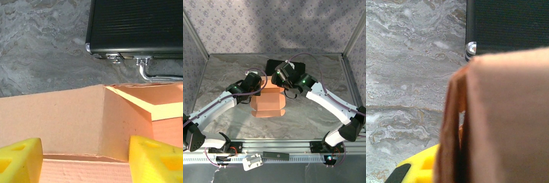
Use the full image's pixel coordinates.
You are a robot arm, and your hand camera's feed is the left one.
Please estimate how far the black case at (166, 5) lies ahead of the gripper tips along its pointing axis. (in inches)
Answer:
It's 9.7 inches.
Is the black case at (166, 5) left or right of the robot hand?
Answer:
Pretty sure it's right.
